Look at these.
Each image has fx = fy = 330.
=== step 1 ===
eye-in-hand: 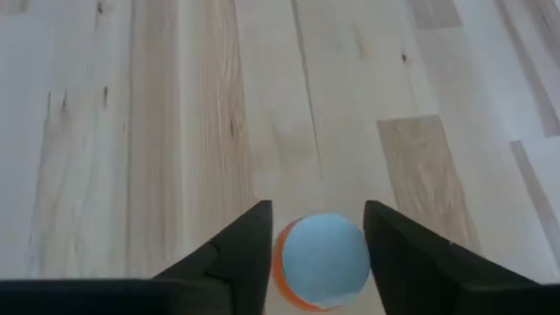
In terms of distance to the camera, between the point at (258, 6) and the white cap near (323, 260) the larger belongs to the point at (258, 6).
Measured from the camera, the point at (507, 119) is 22.1 centimeters away.
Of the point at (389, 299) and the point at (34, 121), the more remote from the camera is the point at (34, 121).
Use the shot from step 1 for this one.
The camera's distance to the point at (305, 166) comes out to 20.9 centimeters.
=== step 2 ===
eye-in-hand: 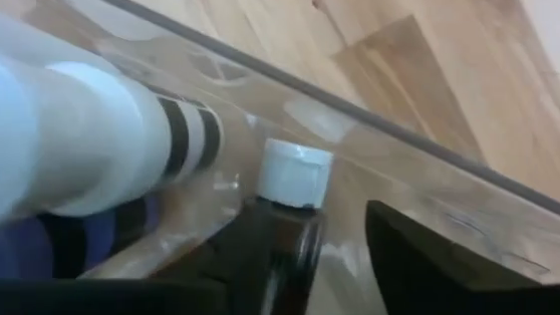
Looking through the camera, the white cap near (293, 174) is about 10.8 centimeters away.
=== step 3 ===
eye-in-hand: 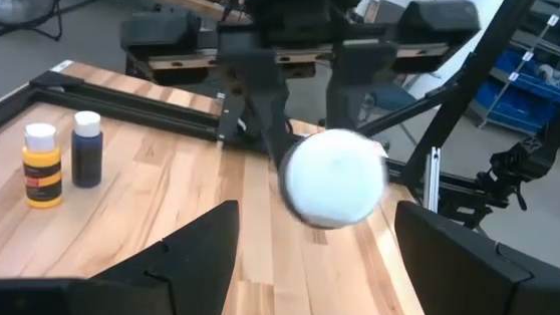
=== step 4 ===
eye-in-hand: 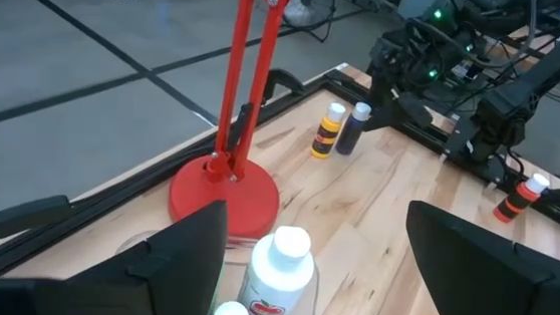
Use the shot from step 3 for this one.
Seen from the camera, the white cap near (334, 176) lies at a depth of 8.7 centimeters.
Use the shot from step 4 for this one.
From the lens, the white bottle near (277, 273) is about 23.7 centimeters away.
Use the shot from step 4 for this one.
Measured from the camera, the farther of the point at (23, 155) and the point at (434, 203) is the point at (23, 155).
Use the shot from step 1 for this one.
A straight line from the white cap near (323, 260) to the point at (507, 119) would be 20.4 centimeters long.
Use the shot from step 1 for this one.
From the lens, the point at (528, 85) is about 23.1 centimeters away.
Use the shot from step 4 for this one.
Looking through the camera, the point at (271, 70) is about 69.2 centimeters away.
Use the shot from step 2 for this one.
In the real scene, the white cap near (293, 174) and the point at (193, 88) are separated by 6.9 centimeters, point to point.
